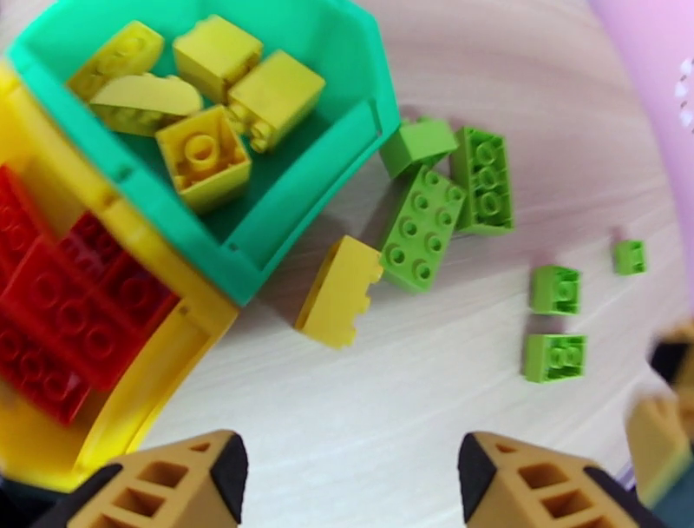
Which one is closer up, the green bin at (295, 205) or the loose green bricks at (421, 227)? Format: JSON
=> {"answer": "green bin"}
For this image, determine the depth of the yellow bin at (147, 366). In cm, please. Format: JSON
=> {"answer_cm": 12.3}
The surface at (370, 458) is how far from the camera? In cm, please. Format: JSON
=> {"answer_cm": 18.8}
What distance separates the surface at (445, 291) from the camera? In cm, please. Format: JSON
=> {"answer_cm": 21.0}
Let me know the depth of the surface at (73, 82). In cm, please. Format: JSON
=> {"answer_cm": 13.2}
